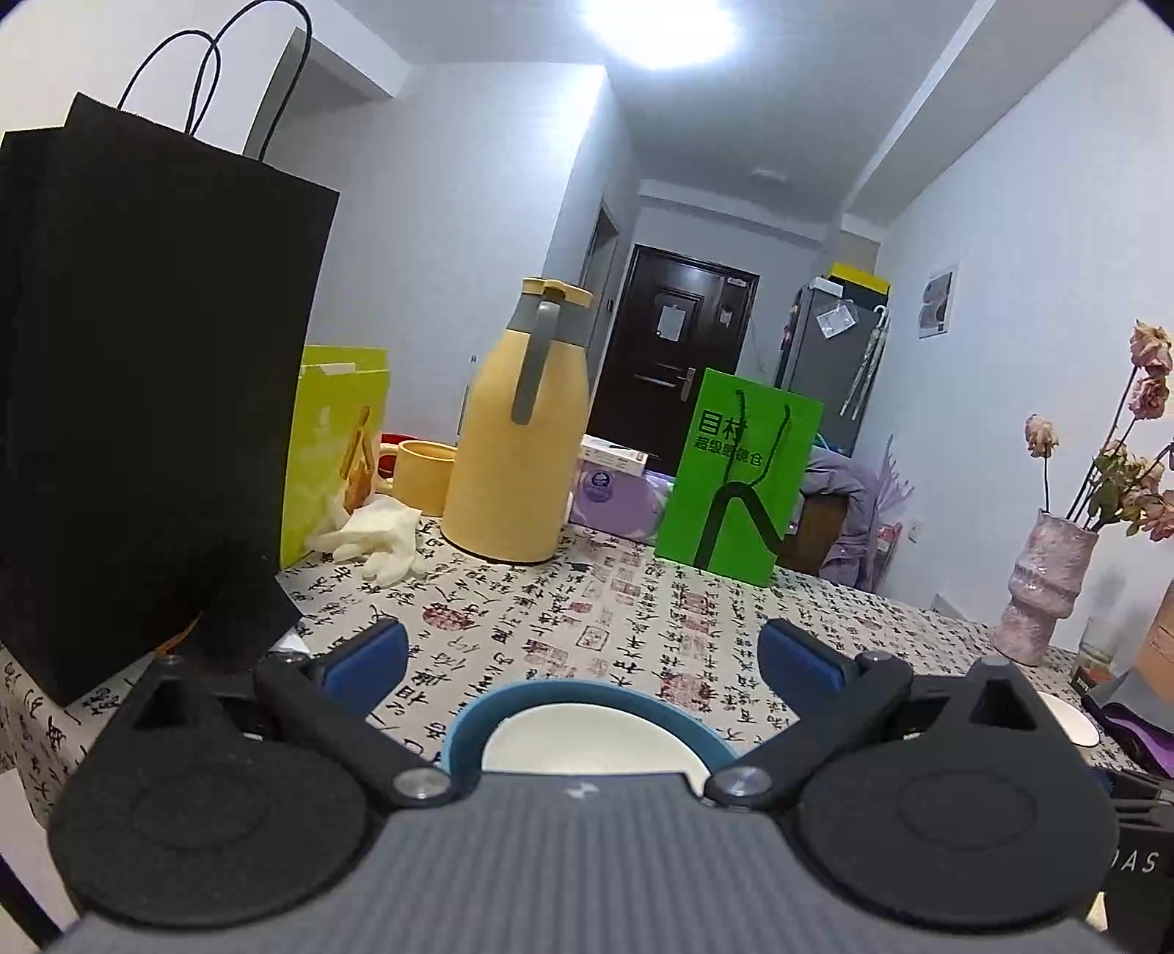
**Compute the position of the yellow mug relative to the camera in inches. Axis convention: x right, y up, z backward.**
(-8.3, 0.7, -27.3)

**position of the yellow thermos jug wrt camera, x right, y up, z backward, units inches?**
(-2.3, 3.2, -22.1)

